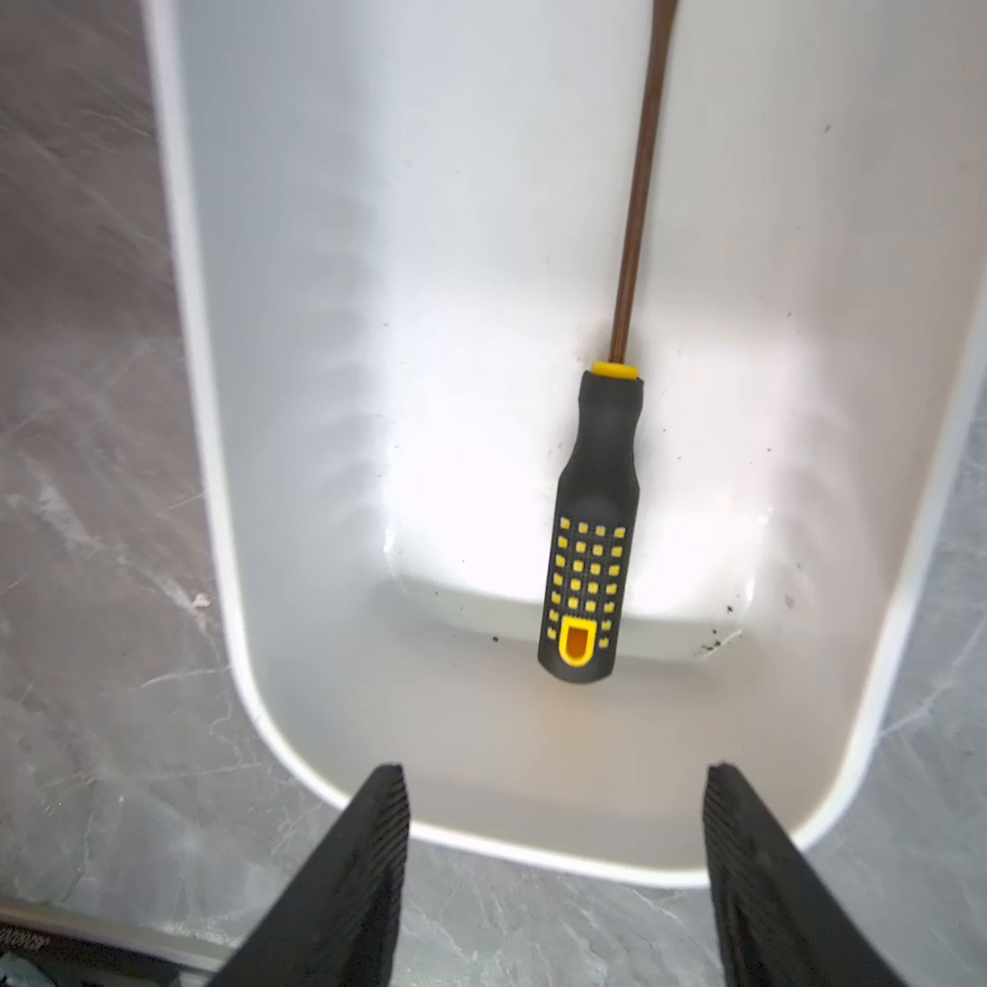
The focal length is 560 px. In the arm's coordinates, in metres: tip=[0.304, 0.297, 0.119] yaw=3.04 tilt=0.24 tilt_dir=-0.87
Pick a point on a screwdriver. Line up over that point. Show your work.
Screwdriver: at (597, 488)
Spot straight below the gripper: (605, 577)
Offset right in the picture ≈ -0.004 m
Offset up in the picture ≈ 0.025 m
Picture right, in the arm's axes = (cos(yaw), sin(yaw)) = (cos(3.04), sin(3.04)) = (-0.995, 0.101)
Picture up, in the arm's axes = (-sin(yaw), cos(yaw)) = (-0.101, -0.995)
Move = offset right * picture right + offset up * picture up = -0.004 * (-0.995, 0.101) + 0.025 * (-0.101, -0.995) = (0.001, -0.025) m
New position = tip + move = (0.304, 0.297) + (0.001, -0.025) = (0.305, 0.272) m
Length of the move = sqrt(0.001^2 + (-0.025)^2) = 0.025 m
Lined up before the move (within 0.02 m)? 0.025 >= 0.02, so no
